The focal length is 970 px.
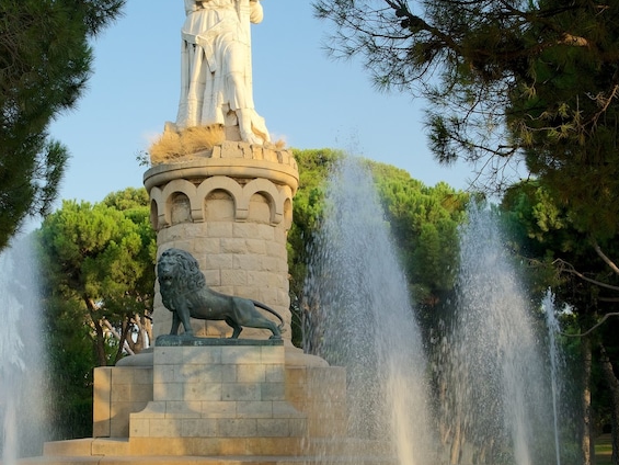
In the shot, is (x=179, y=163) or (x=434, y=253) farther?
(x=434, y=253)

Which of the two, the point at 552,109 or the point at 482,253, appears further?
the point at 482,253

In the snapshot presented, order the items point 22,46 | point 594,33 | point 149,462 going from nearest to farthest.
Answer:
point 594,33 < point 22,46 < point 149,462

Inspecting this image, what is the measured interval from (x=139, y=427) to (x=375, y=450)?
3104 mm

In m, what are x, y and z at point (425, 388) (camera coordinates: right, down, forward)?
(3.30, 4.47, 28.42)

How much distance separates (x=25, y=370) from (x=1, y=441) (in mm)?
5192

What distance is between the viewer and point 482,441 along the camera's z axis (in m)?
26.0

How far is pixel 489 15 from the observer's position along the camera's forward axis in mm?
7815

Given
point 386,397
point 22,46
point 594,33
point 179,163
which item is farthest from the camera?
point 386,397

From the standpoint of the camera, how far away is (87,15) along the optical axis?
10602mm

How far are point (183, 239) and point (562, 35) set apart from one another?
849 cm

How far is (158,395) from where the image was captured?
42.9ft

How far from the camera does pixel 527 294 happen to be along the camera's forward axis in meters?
26.9

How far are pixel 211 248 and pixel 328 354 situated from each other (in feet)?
39.6

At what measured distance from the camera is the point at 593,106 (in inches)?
330

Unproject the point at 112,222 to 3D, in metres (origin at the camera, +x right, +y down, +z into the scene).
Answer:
(-6.58, -0.35, 32.07)

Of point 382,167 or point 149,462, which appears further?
point 382,167

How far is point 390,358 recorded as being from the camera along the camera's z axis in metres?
23.7

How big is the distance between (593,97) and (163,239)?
8573 millimetres

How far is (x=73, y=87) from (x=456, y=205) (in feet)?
16.0

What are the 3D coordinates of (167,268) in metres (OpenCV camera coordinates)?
(-1.89, 0.47, 12.80)

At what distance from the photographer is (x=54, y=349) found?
31049 millimetres

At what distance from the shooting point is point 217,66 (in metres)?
15.5
